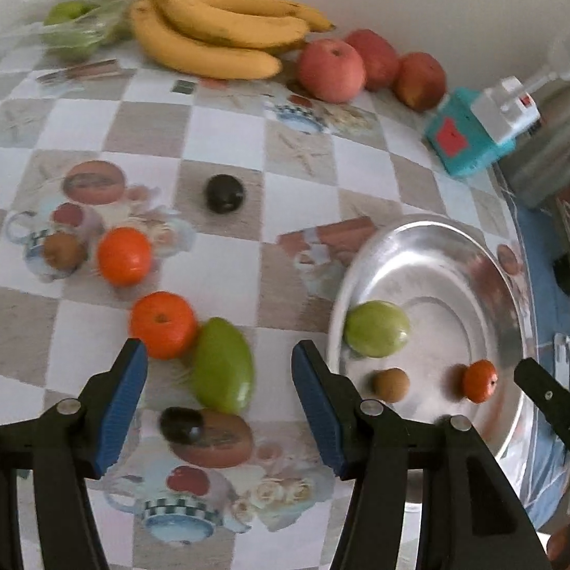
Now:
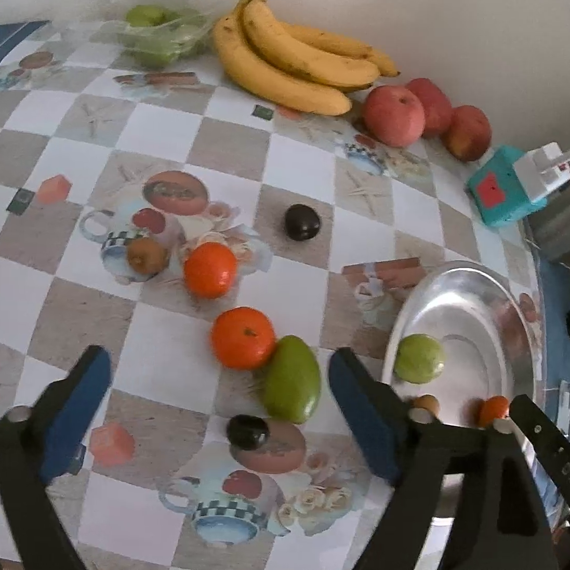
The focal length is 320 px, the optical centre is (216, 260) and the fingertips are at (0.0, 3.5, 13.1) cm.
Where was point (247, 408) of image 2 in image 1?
[178, 400]
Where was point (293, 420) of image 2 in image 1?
[224, 410]
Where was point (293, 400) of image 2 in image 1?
[221, 388]
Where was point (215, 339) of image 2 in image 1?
[134, 329]
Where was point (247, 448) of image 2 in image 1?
[185, 443]
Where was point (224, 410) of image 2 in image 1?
[155, 403]
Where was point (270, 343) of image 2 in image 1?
[190, 328]
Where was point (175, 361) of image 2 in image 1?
[101, 356]
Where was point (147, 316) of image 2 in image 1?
[71, 312]
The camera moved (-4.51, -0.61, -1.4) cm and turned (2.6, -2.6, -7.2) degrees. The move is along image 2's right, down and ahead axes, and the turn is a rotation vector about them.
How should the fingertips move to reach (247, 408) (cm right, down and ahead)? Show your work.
Same point in image 1: (178, 400)
Lens distortion: too large to triangulate
Estimated depth ~ 19.6 cm
Right of the camera ~ 2.1 cm
Down from the camera ~ 9.8 cm
Offset = (right, down, depth) - fingertips = (2.1, 9.8, 19.6) - (0.0, 3.5, 13.1) = (2.1, 6.3, 6.5) cm
If I closed now, would that point be between the fingertips? no
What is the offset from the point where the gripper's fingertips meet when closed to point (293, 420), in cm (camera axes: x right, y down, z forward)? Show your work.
Same point in image 1: (224, 410)
Lens distortion: too large to triangulate
Estimated depth ~ 17.2 cm
Right of the camera ~ 4.6 cm
Down from the camera ~ 9.6 cm
Offset = (right, down, depth) - fingertips = (4.6, 9.6, 17.2) - (0.0, 3.5, 13.1) = (4.6, 6.1, 4.1) cm
If I closed now, would that point be between the fingertips? no
